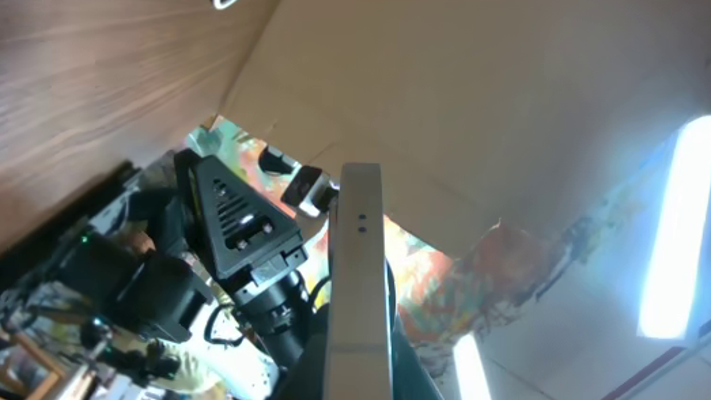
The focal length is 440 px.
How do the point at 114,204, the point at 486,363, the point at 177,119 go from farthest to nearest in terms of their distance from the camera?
the point at 486,363
the point at 177,119
the point at 114,204

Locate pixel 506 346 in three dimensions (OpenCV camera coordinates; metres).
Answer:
(1.091, 1.057, 3.169)

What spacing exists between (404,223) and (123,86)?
0.72 meters

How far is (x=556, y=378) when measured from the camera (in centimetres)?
315.7

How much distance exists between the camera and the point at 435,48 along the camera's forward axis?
32.31 inches

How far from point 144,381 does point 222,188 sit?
4.647 ft

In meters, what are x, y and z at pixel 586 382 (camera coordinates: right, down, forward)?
(1.569, 1.242, 2.958)

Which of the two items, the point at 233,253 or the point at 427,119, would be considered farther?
the point at 427,119

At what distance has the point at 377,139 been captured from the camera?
3.020 feet

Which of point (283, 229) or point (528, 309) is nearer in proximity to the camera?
point (283, 229)

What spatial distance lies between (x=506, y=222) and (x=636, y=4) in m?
0.48

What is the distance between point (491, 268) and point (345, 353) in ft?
9.76

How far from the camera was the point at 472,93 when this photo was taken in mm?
857

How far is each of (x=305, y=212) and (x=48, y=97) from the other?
0.654 ft

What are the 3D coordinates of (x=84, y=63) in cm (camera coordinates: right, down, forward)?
(-19.6, -9.9, 31.8)

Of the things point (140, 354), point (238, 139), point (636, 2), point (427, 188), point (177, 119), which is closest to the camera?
point (177, 119)

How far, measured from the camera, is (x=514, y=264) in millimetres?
2871

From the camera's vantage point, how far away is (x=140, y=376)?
56.20 inches

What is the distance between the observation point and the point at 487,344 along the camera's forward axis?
317.8 cm

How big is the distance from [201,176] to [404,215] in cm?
75.4

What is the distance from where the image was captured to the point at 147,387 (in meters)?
1.46

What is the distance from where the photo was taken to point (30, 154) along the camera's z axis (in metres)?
0.32

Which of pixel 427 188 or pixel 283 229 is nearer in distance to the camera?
pixel 283 229
